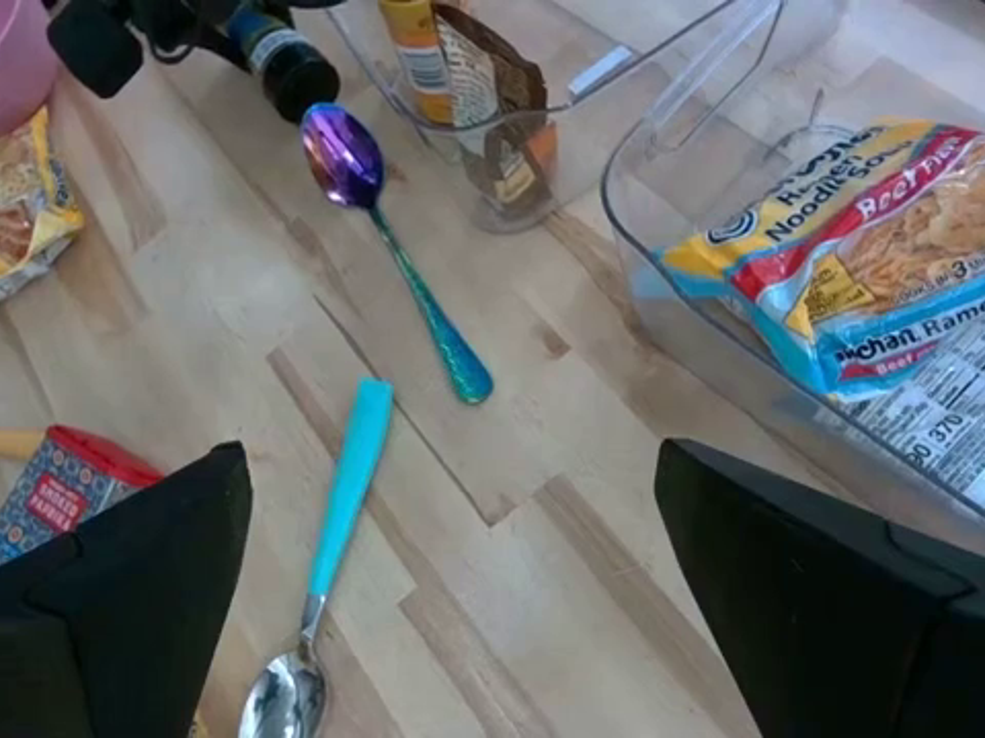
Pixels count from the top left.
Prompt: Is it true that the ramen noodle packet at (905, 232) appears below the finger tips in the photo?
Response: No.

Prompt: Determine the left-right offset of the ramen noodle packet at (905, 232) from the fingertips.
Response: Probably 0.172 m to the right.

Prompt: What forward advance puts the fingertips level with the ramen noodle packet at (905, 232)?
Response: Looks like 0.150 m.

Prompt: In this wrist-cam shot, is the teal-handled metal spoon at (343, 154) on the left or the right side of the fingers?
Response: Left, judging by the image.

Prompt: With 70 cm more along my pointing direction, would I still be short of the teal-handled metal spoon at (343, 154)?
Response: No

